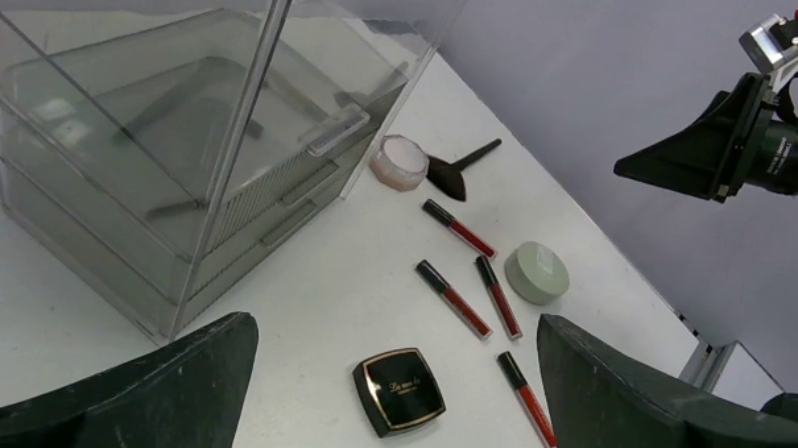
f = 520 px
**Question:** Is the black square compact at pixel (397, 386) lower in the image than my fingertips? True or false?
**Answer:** true

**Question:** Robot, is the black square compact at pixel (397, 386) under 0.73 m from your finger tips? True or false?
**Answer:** true

